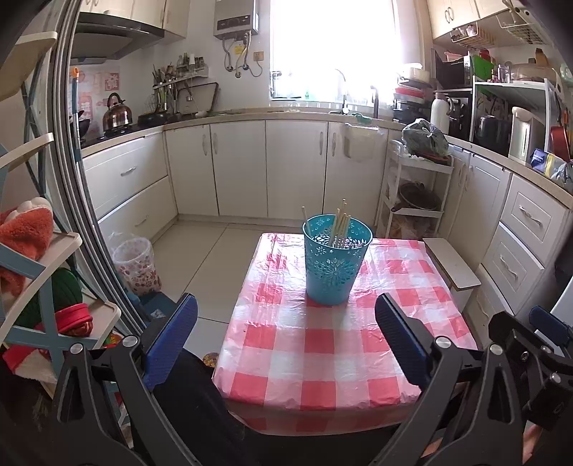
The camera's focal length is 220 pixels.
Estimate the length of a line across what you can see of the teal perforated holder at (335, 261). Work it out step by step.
True size ≈ 11.0 cm
Edge pixels: (305, 260), (362, 260)
Size in the image = 362 − 305 = 57 px
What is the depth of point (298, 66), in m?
1.46
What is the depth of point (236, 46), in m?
1.32
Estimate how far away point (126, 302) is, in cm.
53.3
